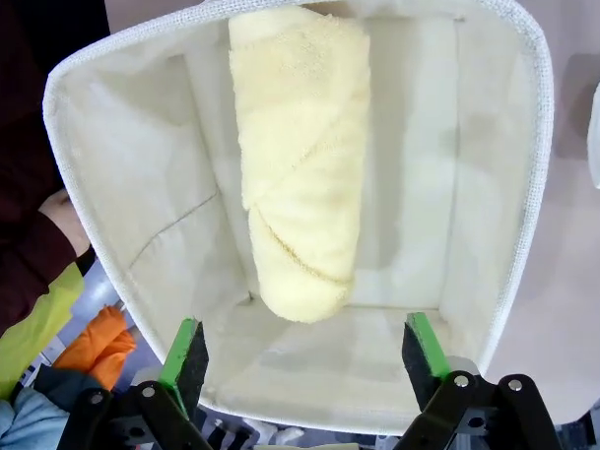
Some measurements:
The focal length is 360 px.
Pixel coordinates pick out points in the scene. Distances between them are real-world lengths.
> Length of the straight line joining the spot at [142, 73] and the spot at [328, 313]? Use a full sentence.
The actual distance between the spot at [142, 73] and the spot at [328, 313] is close to 215mm.
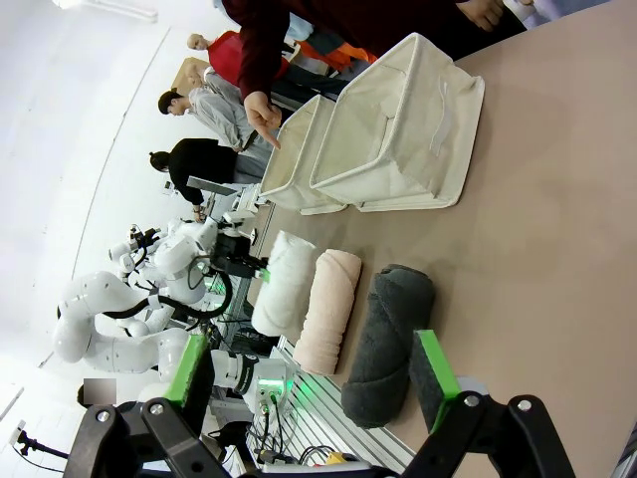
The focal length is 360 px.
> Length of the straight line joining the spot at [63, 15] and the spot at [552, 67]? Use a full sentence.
The actual distance between the spot at [63, 15] and the spot at [552, 67] is close to 5765mm.
